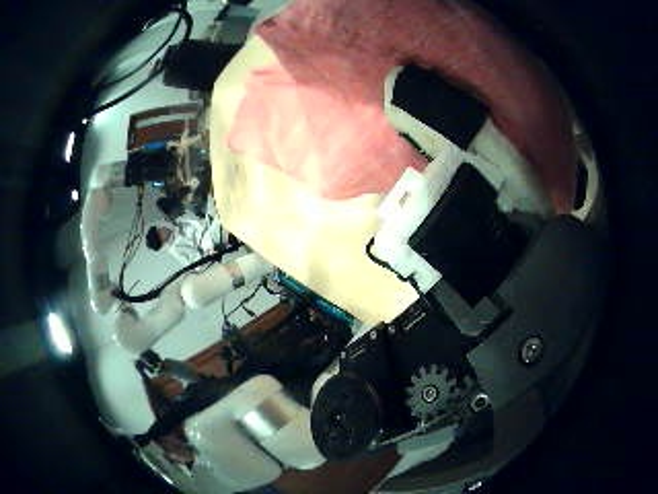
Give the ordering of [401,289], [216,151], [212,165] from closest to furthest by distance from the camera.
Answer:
[401,289] → [216,151] → [212,165]

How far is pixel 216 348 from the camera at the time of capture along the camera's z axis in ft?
3.899

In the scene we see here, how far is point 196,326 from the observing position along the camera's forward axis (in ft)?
4.290

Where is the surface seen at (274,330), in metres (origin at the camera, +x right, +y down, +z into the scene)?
(-0.138, 0.242, 0.385)

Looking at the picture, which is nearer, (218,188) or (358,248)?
(358,248)

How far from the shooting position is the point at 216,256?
54.4cm

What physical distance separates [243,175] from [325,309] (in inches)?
18.61

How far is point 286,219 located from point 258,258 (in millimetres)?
263

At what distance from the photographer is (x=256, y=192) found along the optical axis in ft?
1.297

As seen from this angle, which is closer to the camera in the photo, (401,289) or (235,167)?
(401,289)

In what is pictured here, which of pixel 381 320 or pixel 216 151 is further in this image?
pixel 216 151

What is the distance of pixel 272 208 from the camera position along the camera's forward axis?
36.8 centimetres

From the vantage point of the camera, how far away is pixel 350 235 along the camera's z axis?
0.816 ft

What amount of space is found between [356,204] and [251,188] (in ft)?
1.068

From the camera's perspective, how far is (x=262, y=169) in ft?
1.134

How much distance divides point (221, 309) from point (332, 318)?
1871 mm

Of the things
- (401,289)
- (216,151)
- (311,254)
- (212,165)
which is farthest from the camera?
(212,165)

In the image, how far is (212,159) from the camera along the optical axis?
1.878 ft

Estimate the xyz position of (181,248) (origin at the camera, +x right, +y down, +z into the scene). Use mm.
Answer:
(-1420, 50, 1202)

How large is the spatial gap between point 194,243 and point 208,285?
52.81 inches

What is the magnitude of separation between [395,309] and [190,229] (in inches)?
70.89

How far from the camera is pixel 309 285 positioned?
370 millimetres

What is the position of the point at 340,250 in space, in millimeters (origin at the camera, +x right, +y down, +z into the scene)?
(29, 12, 273)
